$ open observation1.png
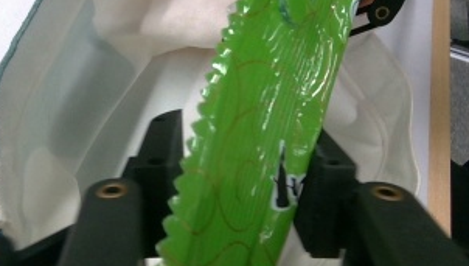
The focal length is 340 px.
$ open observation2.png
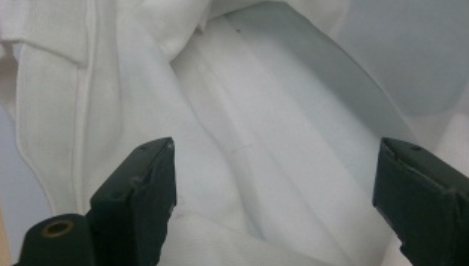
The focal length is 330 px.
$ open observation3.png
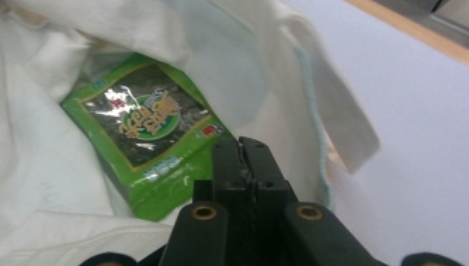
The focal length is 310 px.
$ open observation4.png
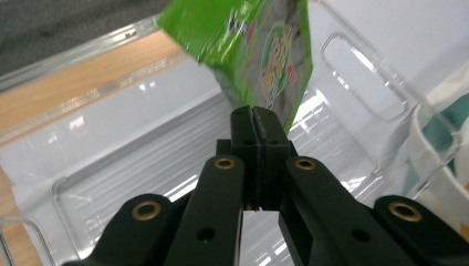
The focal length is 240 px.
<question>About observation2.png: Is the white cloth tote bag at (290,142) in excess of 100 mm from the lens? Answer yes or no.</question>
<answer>yes</answer>
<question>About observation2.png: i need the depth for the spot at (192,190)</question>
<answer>around 181 mm</answer>
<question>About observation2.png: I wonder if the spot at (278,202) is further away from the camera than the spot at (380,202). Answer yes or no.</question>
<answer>yes</answer>
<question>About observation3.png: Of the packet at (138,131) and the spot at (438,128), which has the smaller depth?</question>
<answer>the packet at (138,131)</answer>
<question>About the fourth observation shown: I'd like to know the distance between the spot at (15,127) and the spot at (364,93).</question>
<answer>around 348 mm</answer>
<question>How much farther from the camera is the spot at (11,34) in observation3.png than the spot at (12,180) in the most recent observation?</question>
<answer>60 mm</answer>
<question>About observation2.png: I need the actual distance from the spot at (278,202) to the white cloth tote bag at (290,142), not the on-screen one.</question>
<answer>around 42 mm</answer>
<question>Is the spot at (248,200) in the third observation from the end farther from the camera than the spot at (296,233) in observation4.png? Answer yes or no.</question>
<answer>yes</answer>
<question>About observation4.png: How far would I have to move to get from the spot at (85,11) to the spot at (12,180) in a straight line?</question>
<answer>around 1178 mm</answer>
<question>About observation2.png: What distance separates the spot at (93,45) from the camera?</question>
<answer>around 178 mm</answer>
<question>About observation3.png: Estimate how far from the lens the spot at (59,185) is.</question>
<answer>around 209 mm</answer>
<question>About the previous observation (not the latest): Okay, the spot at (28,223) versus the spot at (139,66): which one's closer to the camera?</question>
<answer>the spot at (28,223)</answer>
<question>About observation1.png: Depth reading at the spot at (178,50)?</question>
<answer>around 297 mm</answer>
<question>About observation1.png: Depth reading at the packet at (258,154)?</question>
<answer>around 80 mm</answer>
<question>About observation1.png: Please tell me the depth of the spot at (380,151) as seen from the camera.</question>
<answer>around 214 mm</answer>
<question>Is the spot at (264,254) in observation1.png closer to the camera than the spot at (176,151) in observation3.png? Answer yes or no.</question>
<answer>yes</answer>
